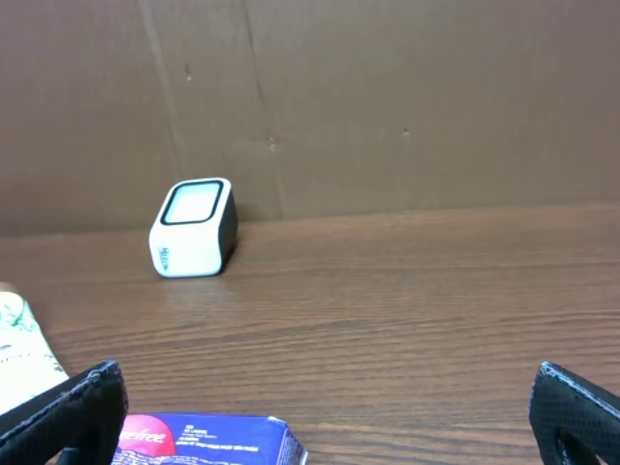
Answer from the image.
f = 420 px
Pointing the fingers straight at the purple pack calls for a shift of 9 cm to the left and 13 cm down.
